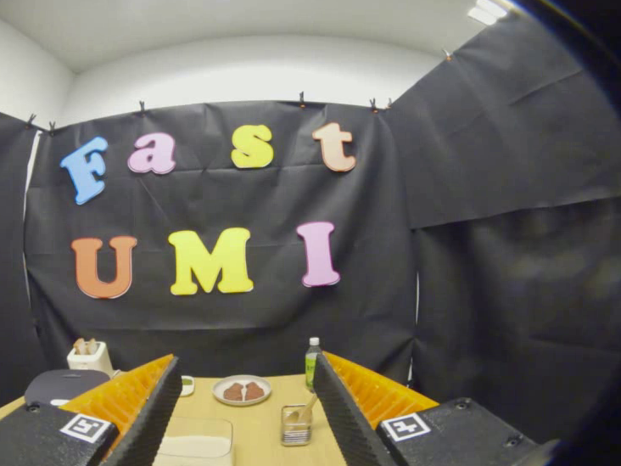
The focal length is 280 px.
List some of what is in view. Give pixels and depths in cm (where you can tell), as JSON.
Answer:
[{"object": "rice container", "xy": [194, 457]}, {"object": "chopstick holder", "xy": [89, 355], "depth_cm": 58.4}, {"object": "small clear jar", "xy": [297, 425]}]

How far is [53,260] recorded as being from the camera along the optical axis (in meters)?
0.772

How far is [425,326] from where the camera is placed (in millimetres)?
1099

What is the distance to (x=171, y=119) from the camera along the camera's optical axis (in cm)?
110.1

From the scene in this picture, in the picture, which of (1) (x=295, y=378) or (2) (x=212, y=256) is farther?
(2) (x=212, y=256)

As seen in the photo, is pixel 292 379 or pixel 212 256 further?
pixel 212 256

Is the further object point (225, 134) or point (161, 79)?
point (161, 79)

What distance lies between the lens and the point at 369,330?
44.63 inches

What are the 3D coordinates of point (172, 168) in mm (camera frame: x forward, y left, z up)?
(1071, 597, 342)

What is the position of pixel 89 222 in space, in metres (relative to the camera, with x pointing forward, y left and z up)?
(0.899, 0.951, 0.073)

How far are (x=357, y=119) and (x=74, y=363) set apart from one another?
5.887ft

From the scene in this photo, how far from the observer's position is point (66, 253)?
2.686 feet

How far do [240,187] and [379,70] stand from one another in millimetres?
1744

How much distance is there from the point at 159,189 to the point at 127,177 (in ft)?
0.571

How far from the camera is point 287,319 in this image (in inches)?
42.17

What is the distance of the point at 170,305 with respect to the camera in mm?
965

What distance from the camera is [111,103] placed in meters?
1.289

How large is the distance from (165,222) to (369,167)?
1001mm
